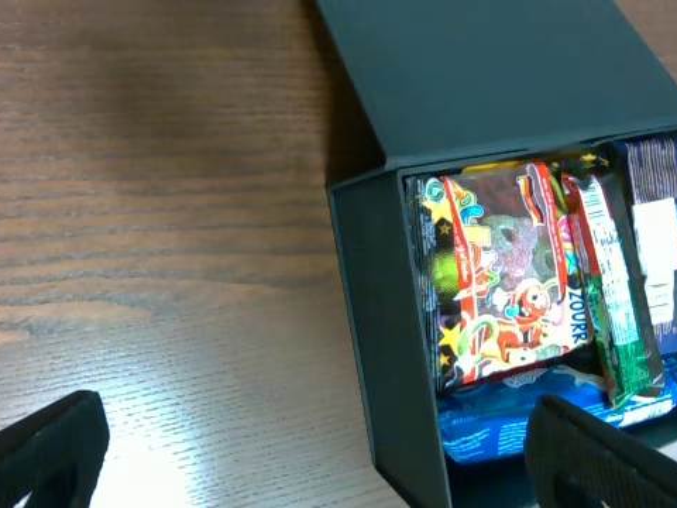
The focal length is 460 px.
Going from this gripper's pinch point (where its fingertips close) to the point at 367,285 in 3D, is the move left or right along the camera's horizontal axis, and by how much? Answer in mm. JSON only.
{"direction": "right", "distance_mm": 22}

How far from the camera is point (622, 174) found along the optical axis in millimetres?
263

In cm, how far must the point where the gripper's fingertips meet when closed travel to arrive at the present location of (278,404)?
18.5

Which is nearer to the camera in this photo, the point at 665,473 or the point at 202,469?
the point at 665,473

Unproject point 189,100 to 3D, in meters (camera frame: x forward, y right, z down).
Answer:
(0.247, -0.082, -0.084)

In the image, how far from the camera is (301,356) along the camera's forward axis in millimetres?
274

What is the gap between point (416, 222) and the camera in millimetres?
241

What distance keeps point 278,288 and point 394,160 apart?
108mm

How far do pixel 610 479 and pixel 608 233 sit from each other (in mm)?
214

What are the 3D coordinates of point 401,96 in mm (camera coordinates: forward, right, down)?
(220, 30, -75)

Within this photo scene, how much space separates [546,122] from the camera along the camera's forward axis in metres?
0.239

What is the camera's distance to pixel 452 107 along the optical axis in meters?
0.226

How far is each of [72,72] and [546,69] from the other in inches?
9.90

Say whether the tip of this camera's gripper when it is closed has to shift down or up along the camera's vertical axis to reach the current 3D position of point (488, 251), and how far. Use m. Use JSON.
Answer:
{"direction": "up", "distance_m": 0.035}

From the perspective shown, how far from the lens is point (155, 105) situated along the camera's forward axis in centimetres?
24.0

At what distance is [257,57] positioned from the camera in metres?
0.260

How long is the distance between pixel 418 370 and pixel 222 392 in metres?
0.113

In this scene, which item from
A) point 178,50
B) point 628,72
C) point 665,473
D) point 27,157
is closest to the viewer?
point 665,473

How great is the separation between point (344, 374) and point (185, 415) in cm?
9.7

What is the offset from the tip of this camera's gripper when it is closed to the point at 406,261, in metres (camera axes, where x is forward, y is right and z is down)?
(0.114, 0.037, -0.030)

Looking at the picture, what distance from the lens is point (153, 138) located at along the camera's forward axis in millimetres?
240

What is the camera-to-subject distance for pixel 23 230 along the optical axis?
219 mm

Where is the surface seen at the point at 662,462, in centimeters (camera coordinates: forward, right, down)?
(6.8, 4.6, 3.0)

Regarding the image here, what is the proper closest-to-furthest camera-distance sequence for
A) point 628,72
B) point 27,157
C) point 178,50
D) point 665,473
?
1. point 665,473
2. point 27,157
3. point 178,50
4. point 628,72

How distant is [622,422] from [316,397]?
0.176 metres

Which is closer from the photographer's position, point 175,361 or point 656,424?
point 175,361
